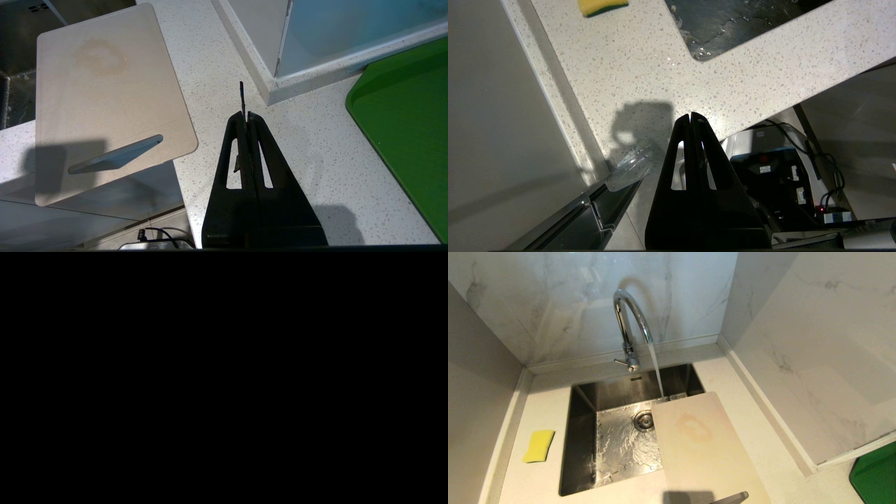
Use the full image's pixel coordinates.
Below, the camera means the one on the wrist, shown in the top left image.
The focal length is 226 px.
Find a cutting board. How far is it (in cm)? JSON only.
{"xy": [105, 101], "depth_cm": 39.5}
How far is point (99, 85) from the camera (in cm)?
41.1
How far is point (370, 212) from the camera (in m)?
0.298
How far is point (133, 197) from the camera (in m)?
0.626
